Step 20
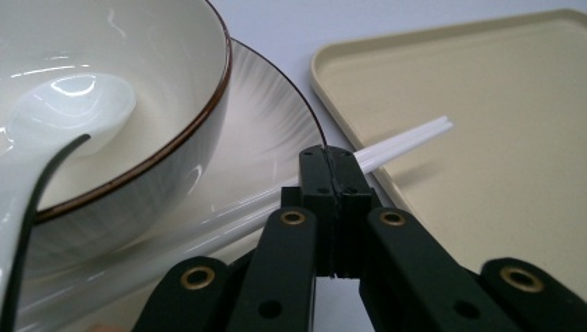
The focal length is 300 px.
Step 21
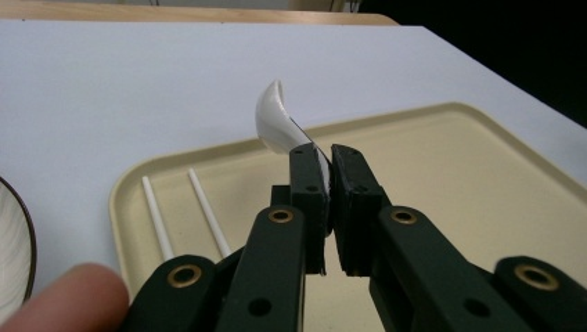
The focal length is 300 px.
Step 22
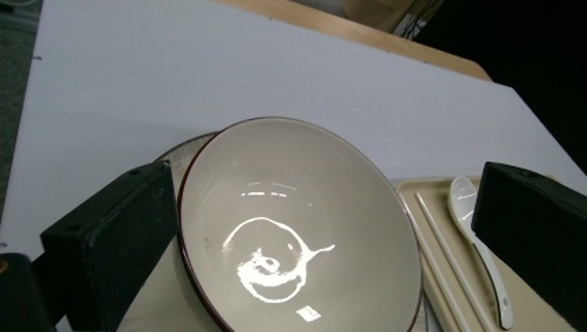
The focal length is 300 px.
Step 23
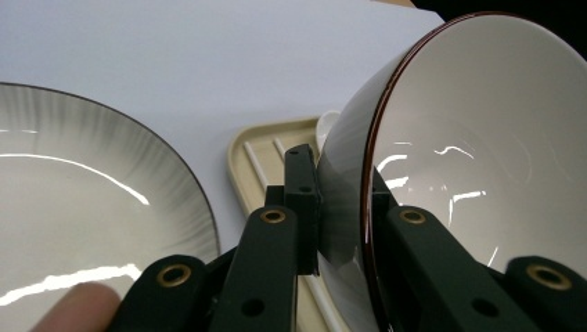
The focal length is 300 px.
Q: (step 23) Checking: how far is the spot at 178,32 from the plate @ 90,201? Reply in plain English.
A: The plate @ 90,201 lies at a distance from the spot at 178,32 of about 167 mm.
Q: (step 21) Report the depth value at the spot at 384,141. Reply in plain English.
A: The camera depth at the spot at 384,141 is 278 mm.
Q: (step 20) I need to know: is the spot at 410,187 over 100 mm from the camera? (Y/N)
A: Y
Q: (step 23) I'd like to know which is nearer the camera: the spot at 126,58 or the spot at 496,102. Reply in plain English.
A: Between the spot at 126,58 and the spot at 496,102, the one that comes first in depth is the spot at 496,102.
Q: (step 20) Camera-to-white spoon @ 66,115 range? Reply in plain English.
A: From the lens, the white spoon @ 66,115 is about 125 mm away.
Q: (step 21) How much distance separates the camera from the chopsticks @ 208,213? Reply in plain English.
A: The chopsticks @ 208,213 lie at roughly 183 mm from the camera.
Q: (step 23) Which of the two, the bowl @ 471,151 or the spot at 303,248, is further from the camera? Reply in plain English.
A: Of the bowl @ 471,151 and the spot at 303,248, the one farther from the camera is the bowl @ 471,151.
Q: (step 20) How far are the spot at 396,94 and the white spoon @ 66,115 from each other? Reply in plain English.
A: As the crow flies, the spot at 396,94 to the white spoon @ 66,115 is 187 mm.
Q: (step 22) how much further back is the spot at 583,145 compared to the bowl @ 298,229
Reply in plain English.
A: From the viewpoint, the spot at 583,145 is farther than the bowl @ 298,229 by approximately 652 mm.
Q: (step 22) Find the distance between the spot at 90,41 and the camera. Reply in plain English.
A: The distance from the camera to the spot at 90,41 is 216 mm.
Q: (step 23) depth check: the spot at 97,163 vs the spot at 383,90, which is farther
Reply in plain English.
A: Measured from the camera, the farther of the spot at 97,163 and the spot at 383,90 is the spot at 97,163.
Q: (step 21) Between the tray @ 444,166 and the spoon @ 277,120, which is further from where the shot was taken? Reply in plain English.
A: Between the tray @ 444,166 and the spoon @ 277,120, the one that lies farther from the camera is the tray.
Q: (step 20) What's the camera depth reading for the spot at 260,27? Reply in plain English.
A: The camera sees the spot at 260,27 at a depth of 225 mm.
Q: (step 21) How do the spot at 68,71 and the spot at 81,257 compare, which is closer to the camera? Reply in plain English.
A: In the depth comparison of the spot at 68,71 and the spot at 81,257, the closer one is the spot at 81,257.
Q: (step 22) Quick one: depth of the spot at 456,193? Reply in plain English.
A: The range from the camera to the spot at 456,193 is 290 mm.
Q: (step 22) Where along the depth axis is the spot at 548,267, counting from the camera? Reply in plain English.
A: The estimated depth of the spot at 548,267 from the camera is 69 mm.
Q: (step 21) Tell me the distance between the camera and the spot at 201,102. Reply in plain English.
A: The spot at 201,102 has a depth from the camera of 262 mm.
